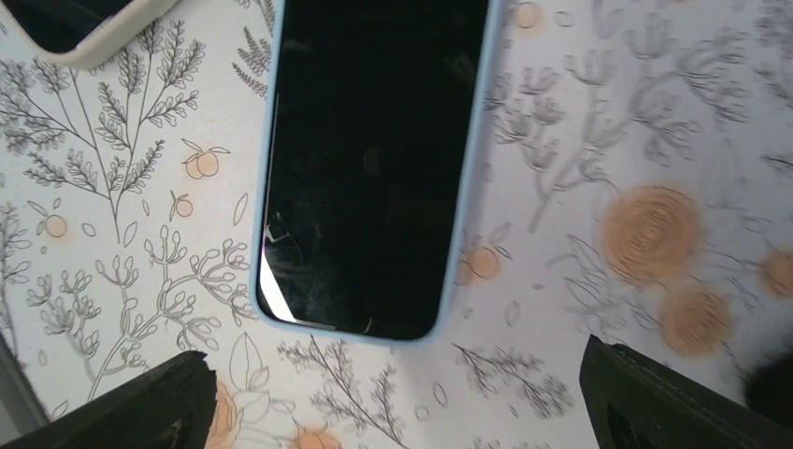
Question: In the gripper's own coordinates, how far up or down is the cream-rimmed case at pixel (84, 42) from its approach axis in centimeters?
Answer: up: 7.1

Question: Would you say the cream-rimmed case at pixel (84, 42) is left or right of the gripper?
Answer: left

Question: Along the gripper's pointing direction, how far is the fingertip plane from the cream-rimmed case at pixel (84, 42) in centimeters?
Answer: 8.1

